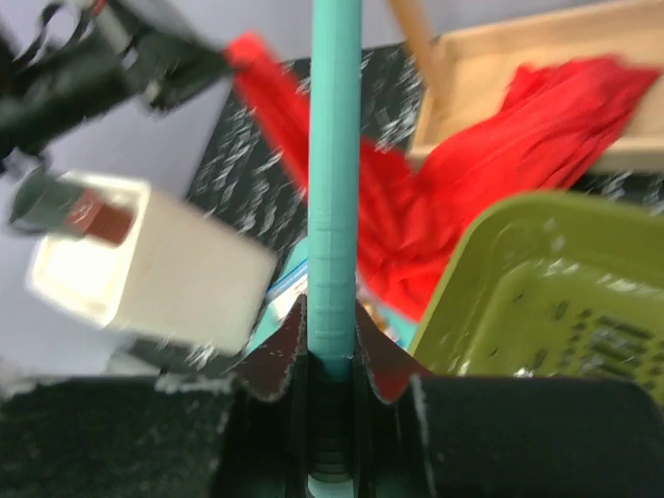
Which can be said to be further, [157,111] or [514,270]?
[514,270]

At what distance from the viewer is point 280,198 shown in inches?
31.55

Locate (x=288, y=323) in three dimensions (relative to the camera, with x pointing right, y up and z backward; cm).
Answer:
(-1.3, -2.0, -11.5)

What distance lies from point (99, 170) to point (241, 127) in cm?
31.7

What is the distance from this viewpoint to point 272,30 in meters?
0.874

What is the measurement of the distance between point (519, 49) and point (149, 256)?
644 millimetres

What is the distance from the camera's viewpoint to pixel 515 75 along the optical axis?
24.13 inches

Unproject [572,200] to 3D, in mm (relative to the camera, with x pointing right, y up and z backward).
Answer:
(218, 49, -372)

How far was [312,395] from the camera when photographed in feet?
0.316

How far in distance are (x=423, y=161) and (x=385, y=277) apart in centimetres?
18.9

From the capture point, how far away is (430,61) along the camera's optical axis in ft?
1.859

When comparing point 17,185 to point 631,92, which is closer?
point 631,92

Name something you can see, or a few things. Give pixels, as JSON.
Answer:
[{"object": "hanger bar", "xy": [335, 156]}]

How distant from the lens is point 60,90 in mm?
323

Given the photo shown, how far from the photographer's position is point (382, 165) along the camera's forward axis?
0.519m

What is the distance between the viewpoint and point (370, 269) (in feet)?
1.930

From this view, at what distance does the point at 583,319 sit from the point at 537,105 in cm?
28.1

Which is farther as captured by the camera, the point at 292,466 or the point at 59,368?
the point at 59,368
